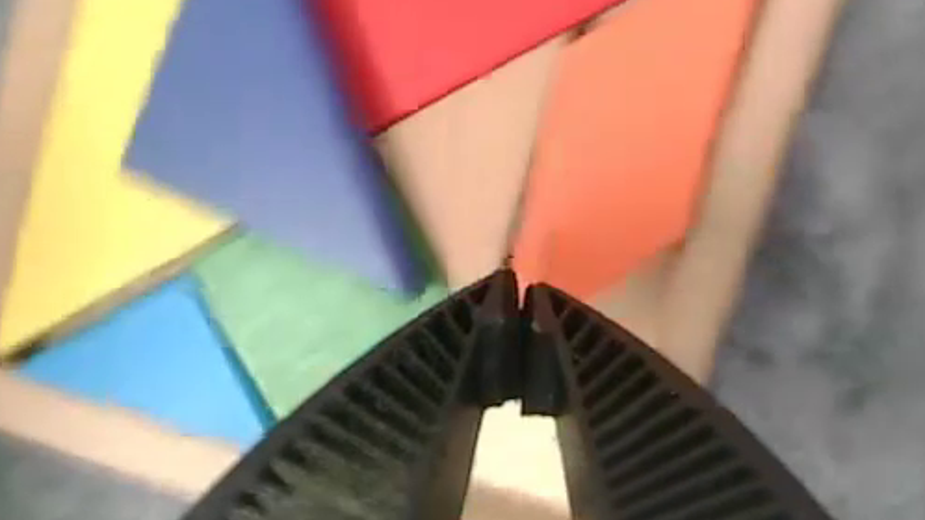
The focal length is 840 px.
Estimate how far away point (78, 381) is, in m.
0.14
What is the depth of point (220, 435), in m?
0.14
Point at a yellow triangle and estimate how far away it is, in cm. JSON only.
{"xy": [97, 229], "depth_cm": 13.8}
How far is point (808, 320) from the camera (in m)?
0.14
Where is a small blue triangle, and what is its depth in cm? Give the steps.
Position in the image: (246, 130)
Edges: (127, 161), (331, 75)
Size in pixels = √((331 − 127)² + (161 − 75)²) = 221 px
Actual size ≈ 3.6 cm
Distance = focal length × actual size / size in pixels = 840 × 3.6 / 221 = 13.7 cm
